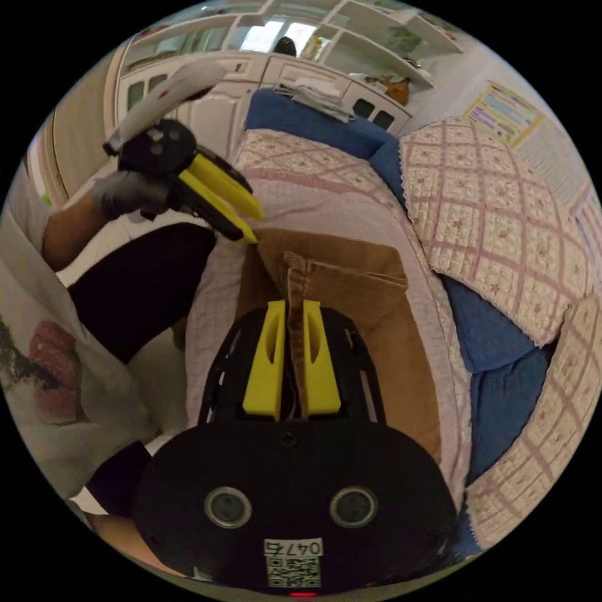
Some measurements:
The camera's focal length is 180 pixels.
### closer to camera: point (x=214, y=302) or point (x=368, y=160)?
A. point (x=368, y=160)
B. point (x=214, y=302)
B.

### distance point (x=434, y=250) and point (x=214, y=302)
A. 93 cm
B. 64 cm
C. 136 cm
B.

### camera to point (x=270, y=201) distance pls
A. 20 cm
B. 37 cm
B.

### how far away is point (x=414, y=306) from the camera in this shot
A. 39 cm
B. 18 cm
A.

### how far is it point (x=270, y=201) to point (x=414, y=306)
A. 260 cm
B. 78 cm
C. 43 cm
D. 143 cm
C.

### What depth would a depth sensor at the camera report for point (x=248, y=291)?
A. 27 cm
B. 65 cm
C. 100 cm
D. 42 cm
A.

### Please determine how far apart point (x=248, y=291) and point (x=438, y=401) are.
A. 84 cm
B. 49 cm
B.

